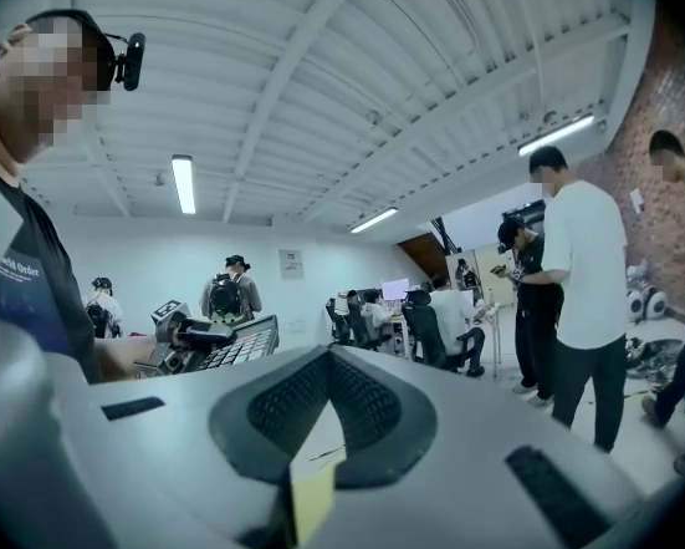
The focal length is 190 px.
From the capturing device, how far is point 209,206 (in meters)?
2.638

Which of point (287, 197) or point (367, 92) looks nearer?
point (367, 92)

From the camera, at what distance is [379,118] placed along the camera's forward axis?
1607mm

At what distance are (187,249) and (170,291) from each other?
739mm

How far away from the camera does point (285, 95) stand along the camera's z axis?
1.179 metres

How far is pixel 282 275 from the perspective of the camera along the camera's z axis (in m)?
3.460

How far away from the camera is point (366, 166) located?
2323mm

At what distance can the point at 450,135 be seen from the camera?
6.190 ft

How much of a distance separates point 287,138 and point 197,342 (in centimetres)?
221.4

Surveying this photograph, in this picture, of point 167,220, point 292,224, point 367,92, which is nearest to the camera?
point 367,92

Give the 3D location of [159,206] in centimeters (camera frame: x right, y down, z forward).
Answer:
(-304.5, -109.6, 220.0)

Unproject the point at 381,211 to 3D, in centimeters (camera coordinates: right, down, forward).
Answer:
(86.9, -139.6, 400.5)

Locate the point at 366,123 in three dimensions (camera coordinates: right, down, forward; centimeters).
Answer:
(28.2, -160.7, 166.7)

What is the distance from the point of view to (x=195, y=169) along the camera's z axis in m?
1.758

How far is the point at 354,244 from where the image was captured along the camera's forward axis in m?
4.716

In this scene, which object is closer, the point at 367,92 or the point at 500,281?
the point at 367,92

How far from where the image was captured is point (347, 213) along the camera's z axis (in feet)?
13.049

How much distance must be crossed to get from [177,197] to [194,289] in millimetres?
1505

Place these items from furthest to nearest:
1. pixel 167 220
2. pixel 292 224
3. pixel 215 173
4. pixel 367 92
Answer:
pixel 292 224
pixel 167 220
pixel 215 173
pixel 367 92

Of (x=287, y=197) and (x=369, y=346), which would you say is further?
(x=287, y=197)

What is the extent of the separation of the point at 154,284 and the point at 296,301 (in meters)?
2.475

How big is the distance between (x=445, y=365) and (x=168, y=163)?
12.157ft

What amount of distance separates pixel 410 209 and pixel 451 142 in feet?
6.573
